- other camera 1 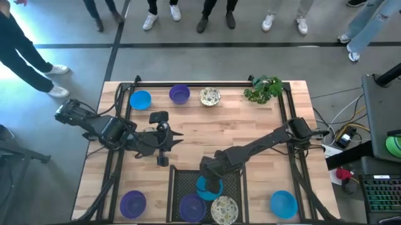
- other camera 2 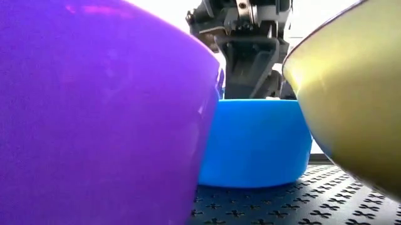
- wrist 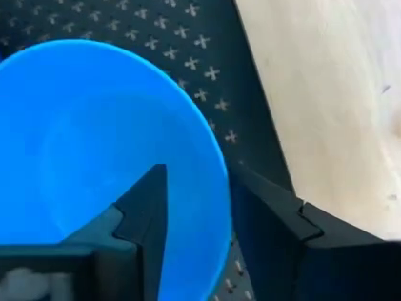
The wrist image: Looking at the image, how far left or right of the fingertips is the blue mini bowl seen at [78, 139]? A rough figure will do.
Left 58 mm

